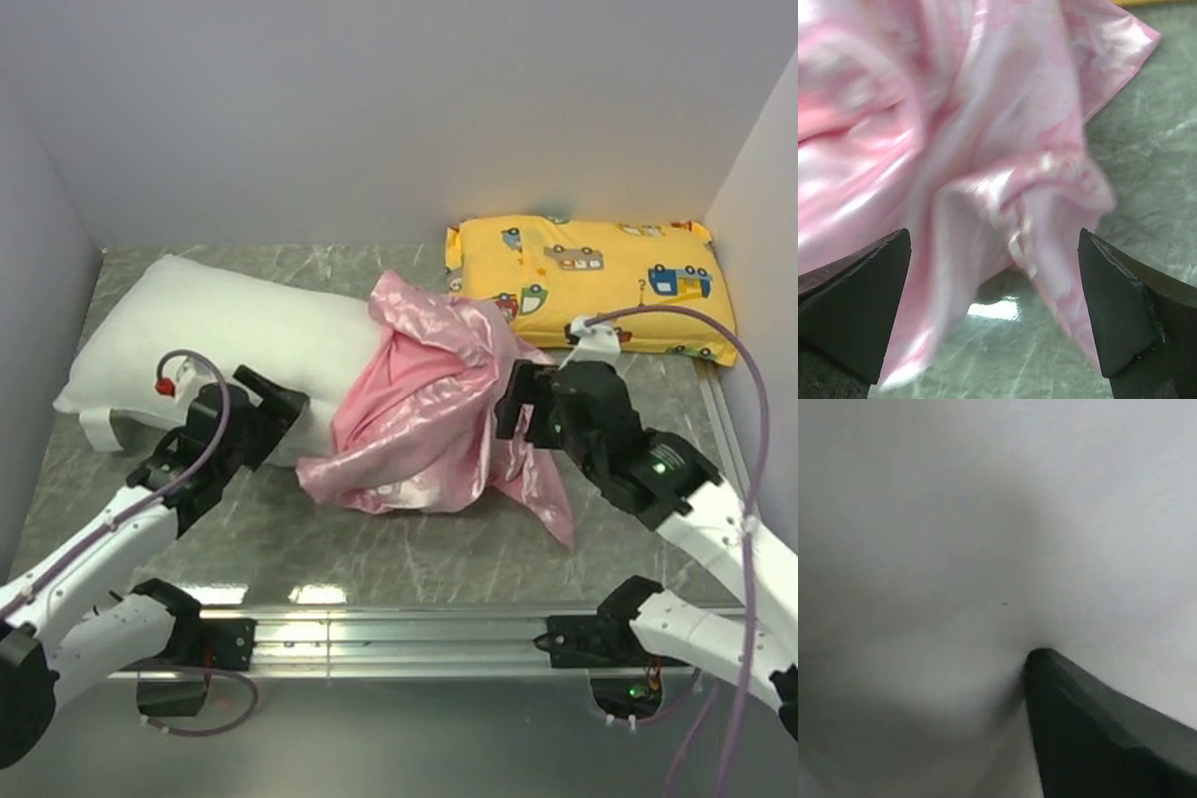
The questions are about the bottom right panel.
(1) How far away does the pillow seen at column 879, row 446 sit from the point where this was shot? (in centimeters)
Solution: Around 9.6 centimeters.
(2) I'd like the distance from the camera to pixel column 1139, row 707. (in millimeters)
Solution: Maybe 105 millimeters.
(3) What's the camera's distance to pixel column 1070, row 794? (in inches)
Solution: 4.4 inches, roughly.
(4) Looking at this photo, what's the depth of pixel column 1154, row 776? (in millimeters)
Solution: I'd say 76 millimeters.
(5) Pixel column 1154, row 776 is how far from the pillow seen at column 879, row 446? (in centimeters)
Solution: 6.5 centimeters
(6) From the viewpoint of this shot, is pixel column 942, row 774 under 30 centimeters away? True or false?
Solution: true
